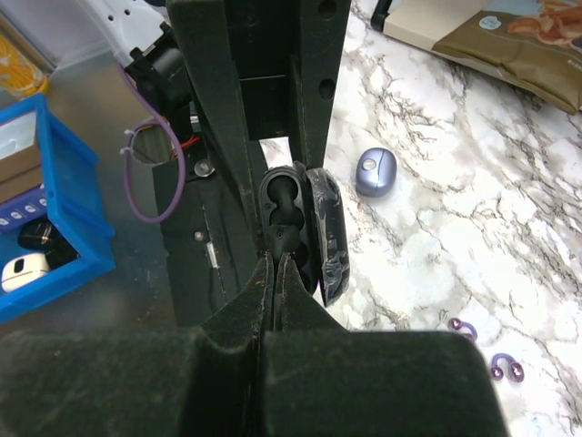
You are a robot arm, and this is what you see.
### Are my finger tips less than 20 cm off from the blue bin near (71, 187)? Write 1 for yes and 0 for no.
0

